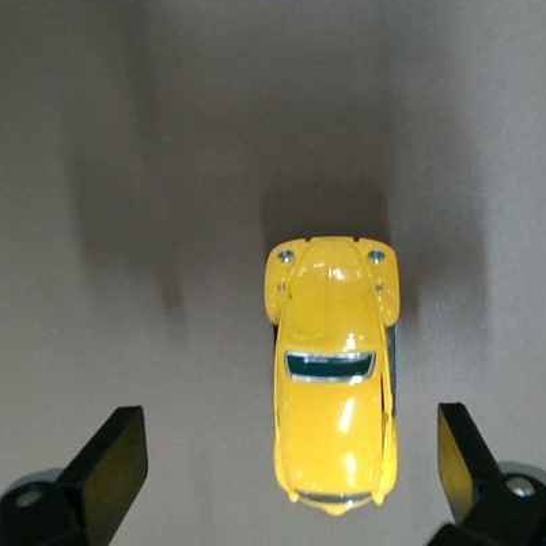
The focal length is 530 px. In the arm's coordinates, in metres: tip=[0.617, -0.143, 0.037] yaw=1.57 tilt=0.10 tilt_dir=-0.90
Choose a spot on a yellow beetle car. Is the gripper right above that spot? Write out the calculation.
Yellow beetle car: pixel (332, 287)
Going straight down, the gripper lands at: (293, 413)
Gap right in the picture ~ 0.012 m
Gap up in the picture ~ 0.041 m
Picture right, in the arm's axes = (cos(yaw), sin(yaw)) = (cos(1.57), sin(1.57)) = (0.001, 1.000)
Picture up, in the arm's axes = (-sin(yaw), cos(yaw)) = (-1.000, 0.001)
Move = gap right * picture right + gap up * picture up = 0.012 * (0.001, 1.000) + 0.041 * (-1.000, 0.001) = (-0.041, 0.012) m
New position = tip + move = (0.617, -0.143) + (-0.041, 0.012) = (0.576, -0.131) m
Length of the move = sqrt((-0.041)**2 + 0.012**2) = 0.043 m
Lined up (within 0.02 m)? 0.043 >= 0.02, so no
